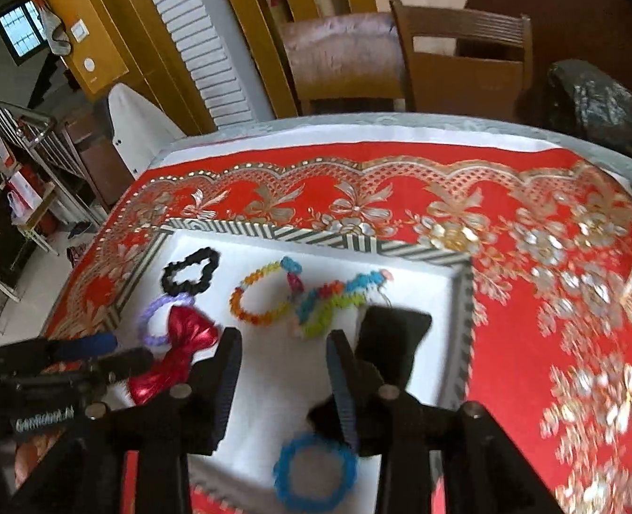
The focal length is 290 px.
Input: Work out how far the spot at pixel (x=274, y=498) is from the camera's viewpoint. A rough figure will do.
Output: 6 inches
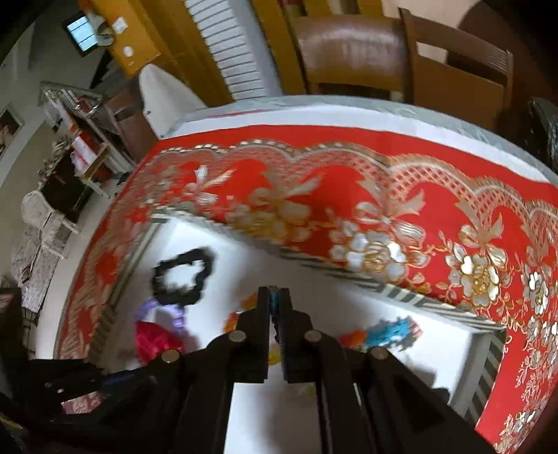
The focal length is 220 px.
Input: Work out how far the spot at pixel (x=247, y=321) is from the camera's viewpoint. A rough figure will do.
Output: 4 inches
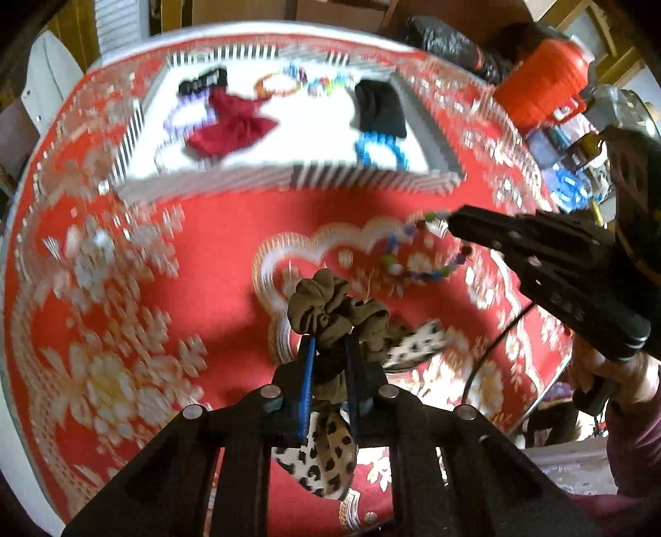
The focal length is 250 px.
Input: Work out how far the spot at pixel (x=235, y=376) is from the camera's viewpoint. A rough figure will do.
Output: 6 inches
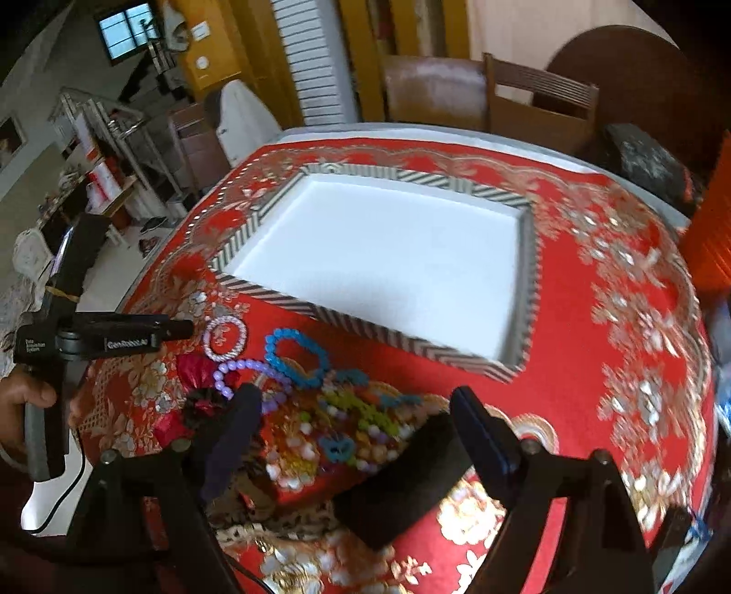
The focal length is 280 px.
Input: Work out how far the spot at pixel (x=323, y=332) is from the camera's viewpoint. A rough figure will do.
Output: 10 inches
